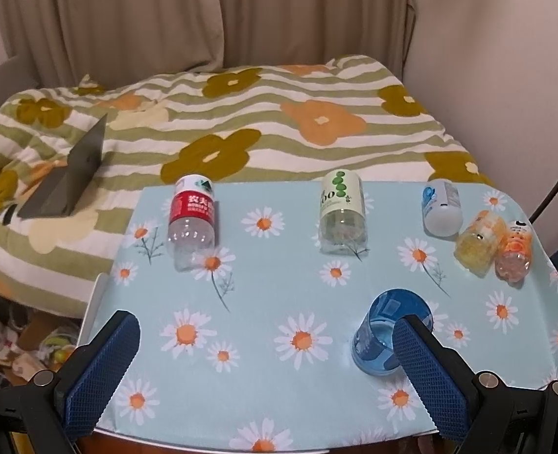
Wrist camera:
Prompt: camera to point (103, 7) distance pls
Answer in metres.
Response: 1.017

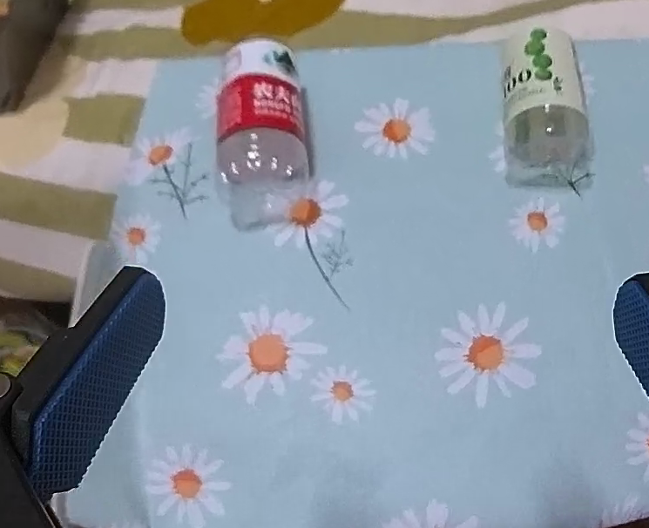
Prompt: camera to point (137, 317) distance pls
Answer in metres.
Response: 0.105

